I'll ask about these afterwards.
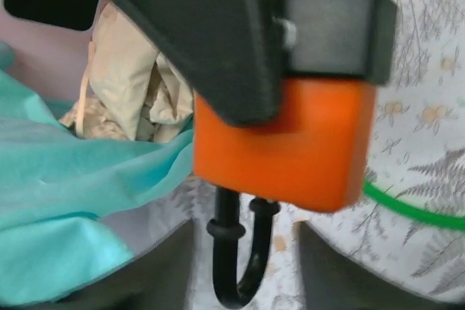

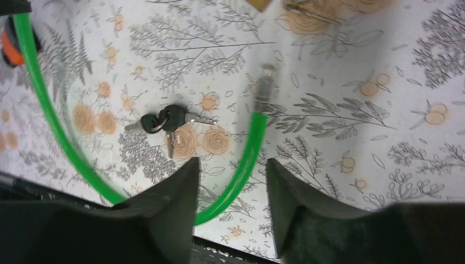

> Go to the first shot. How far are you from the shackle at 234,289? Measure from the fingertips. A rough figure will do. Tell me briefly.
The distance from the fingertips to the shackle at 234,289 is 0.05 m.
